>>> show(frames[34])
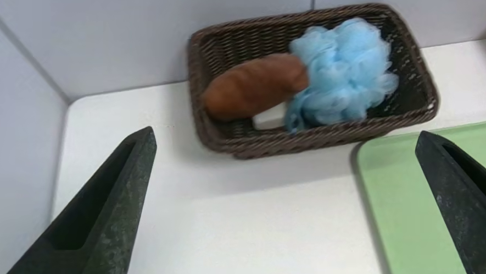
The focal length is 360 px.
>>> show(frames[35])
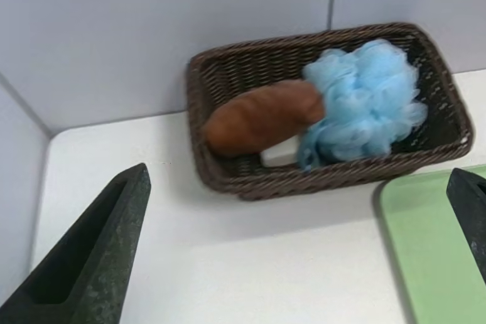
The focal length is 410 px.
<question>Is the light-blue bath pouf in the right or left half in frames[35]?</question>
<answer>Right</answer>
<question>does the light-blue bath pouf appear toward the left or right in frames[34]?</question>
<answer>Right</answer>
